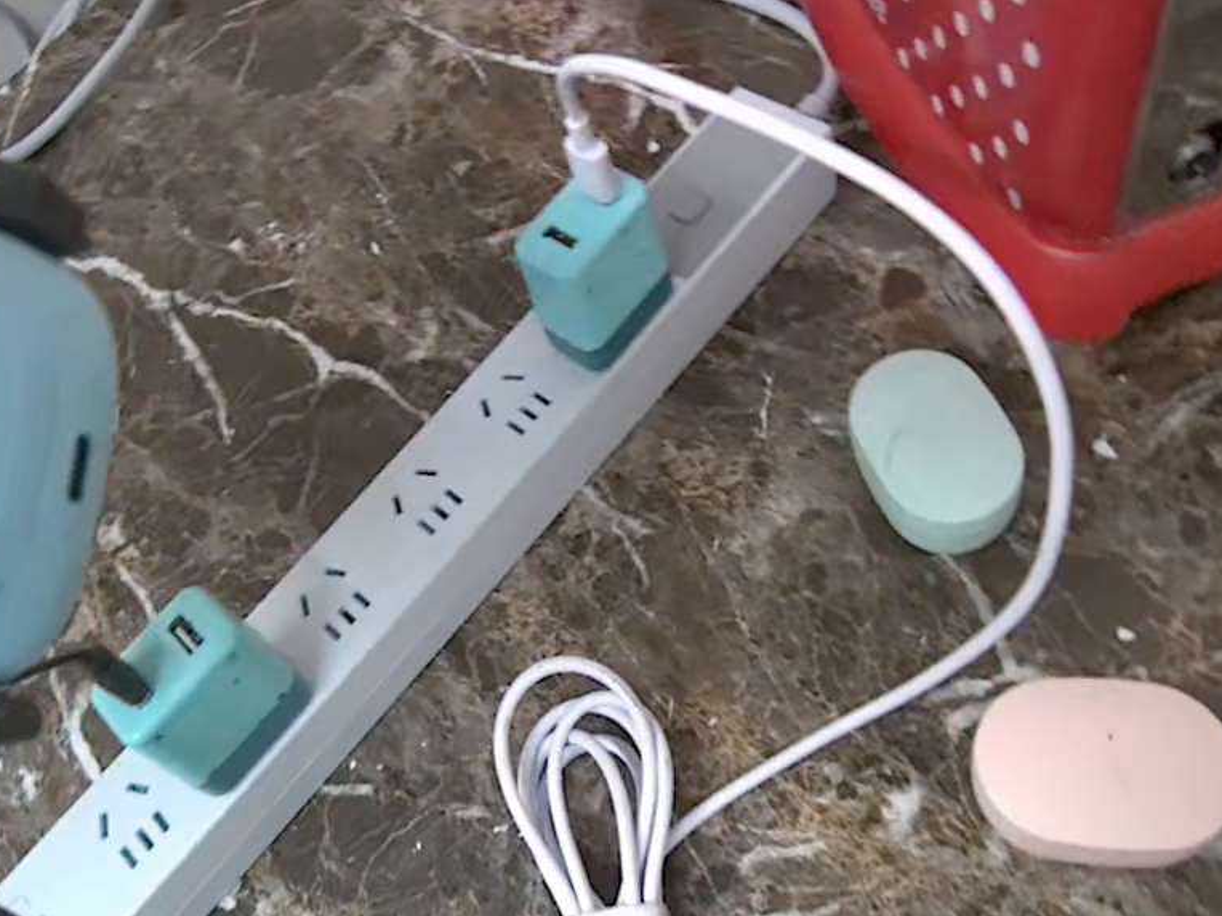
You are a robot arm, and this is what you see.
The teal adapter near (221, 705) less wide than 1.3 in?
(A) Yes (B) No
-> (B)
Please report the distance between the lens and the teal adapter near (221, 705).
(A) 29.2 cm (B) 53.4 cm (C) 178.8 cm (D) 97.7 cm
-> (A)
